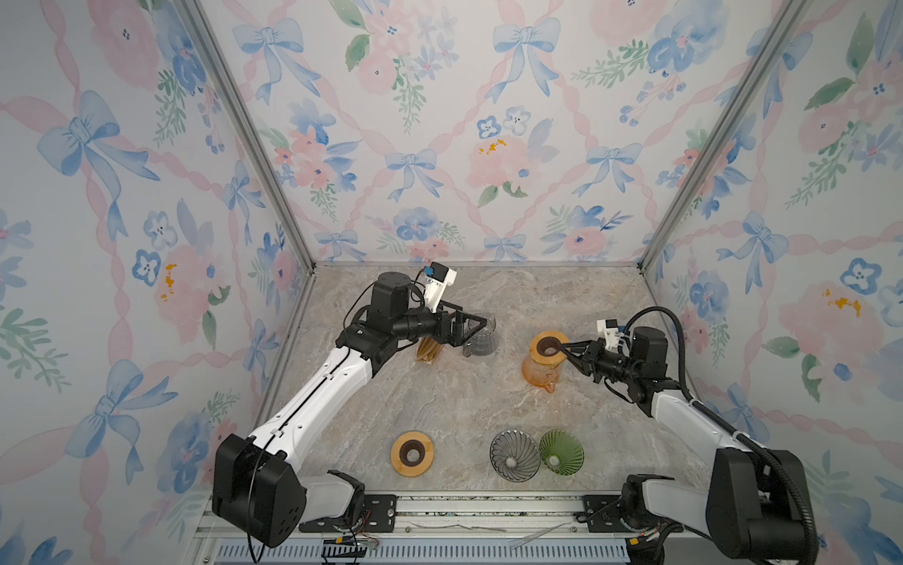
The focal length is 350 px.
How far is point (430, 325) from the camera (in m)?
0.662
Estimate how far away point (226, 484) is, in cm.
41.5
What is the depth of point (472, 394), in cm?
93.7
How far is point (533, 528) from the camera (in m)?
0.744
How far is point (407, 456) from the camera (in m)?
0.833
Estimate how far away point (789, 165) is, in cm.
82.1
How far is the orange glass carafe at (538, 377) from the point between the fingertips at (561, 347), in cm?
15.5
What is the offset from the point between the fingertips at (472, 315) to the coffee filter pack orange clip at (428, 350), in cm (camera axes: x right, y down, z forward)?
-11.2, 10.7, 22.9
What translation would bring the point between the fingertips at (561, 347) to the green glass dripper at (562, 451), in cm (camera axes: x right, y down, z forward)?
-0.7, 23.9, -3.0
